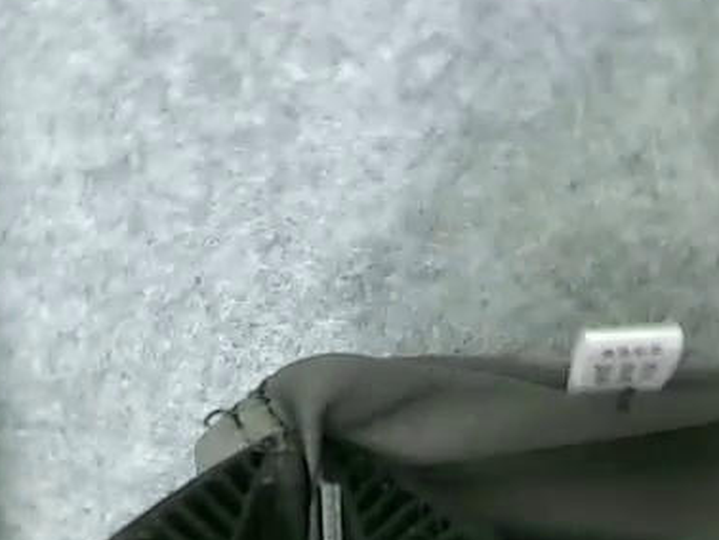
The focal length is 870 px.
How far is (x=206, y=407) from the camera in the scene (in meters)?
0.18

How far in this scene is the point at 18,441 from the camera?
0.18 m

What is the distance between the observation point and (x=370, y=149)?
15.8 centimetres

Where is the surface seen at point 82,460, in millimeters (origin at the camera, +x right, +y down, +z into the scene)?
(-58, 40, 181)

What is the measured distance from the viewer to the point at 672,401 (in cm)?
16.2

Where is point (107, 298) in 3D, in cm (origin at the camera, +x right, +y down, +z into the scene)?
(-4.9, 0.6, 16.8)

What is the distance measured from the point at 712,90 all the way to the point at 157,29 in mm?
98

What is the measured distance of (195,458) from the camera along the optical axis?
0.573ft

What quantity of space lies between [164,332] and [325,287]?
33 mm

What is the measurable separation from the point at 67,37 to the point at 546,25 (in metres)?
0.08

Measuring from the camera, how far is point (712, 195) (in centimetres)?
16.1

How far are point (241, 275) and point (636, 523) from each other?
0.09 m

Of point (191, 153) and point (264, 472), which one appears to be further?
point (191, 153)

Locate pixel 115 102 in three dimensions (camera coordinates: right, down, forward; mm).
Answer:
(-44, -30, 155)

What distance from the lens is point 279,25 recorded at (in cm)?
15.0

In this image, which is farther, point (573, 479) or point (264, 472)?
point (573, 479)

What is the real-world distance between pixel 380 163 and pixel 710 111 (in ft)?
0.20

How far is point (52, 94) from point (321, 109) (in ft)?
0.16

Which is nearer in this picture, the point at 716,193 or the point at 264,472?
the point at 264,472

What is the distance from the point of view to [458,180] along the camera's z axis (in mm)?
160

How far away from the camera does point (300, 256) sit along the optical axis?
0.542 feet
